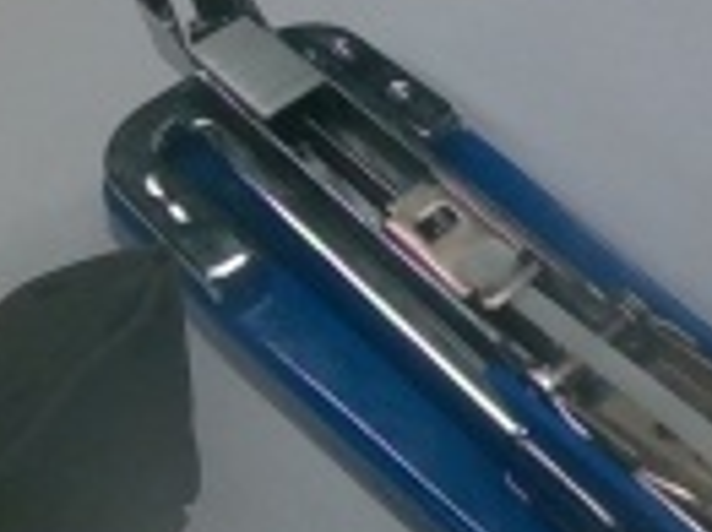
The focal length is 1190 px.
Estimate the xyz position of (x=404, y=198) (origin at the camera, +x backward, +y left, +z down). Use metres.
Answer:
(-0.175, -0.008, -0.010)

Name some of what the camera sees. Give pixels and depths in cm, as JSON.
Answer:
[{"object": "blue stapler", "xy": [529, 388], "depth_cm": 15.1}]

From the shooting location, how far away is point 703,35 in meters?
0.230

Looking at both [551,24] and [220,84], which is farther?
[551,24]

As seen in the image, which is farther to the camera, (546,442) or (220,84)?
(220,84)

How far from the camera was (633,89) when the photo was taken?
225 mm

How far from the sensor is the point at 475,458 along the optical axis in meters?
0.169

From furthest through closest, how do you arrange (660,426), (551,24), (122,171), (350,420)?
(551,24) → (122,171) → (350,420) → (660,426)

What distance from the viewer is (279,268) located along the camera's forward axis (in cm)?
19.8

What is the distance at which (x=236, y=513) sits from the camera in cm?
18.6

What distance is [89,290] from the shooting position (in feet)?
0.297

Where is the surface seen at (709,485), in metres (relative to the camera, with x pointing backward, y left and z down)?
(-0.134, -0.041, 0.026)

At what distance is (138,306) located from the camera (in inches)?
3.53

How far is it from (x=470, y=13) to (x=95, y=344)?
0.181 m

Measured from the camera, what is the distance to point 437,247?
0.556ft

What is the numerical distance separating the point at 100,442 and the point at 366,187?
4.03 inches

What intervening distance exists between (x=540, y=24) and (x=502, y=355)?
0.108 meters

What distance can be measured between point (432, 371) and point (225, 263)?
0.043 m
